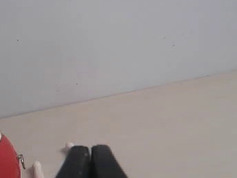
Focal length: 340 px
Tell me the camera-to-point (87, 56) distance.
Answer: In camera coordinates, point (87, 56) has a depth of 681 millimetres.
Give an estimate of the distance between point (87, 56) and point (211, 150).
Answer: The 3D distance between point (87, 56) and point (211, 150) comes to 308 millimetres.
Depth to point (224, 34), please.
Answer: Point (224, 34) sits 667 millimetres from the camera.
